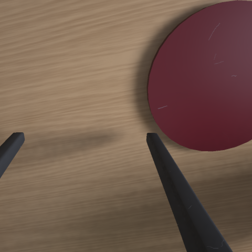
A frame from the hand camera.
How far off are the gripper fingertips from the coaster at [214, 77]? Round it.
8 centimeters.
